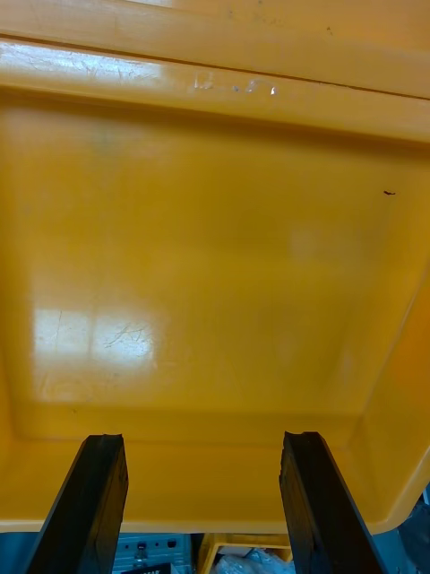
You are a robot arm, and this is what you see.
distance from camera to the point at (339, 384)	0.292 meters
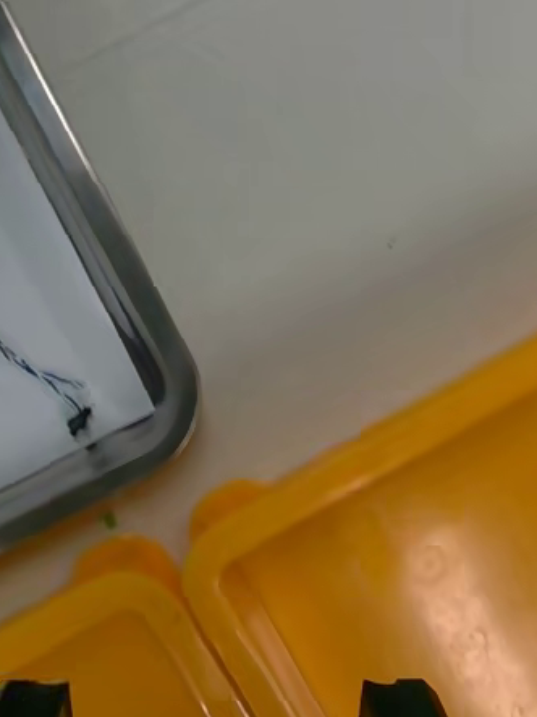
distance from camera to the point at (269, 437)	0.313 meters
